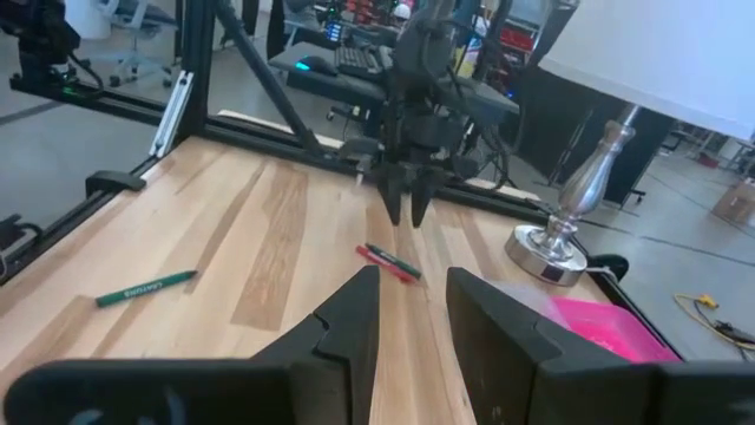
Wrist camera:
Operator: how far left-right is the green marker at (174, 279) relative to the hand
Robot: left: 21.2 centimetres
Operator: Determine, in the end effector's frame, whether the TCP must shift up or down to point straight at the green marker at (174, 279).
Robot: down
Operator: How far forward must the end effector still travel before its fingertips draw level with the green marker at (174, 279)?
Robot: 23.3 centimetres
